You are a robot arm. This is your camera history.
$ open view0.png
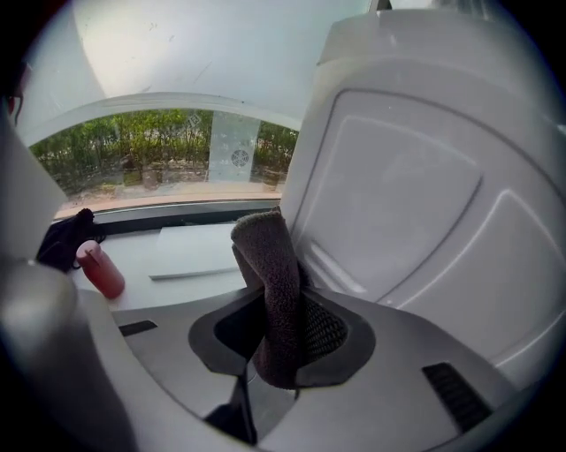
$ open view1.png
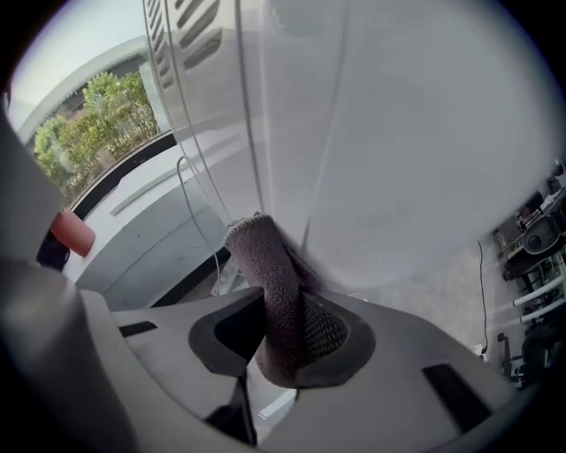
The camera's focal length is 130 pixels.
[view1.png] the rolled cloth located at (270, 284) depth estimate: 9.1 cm.
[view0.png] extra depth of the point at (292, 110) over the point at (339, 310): 37.5 cm.
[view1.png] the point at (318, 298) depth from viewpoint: 8.0 cm.
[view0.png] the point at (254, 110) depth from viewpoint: 37.2 cm.
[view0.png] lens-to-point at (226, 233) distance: 43.6 cm.
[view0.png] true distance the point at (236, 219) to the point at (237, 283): 25.8 cm.
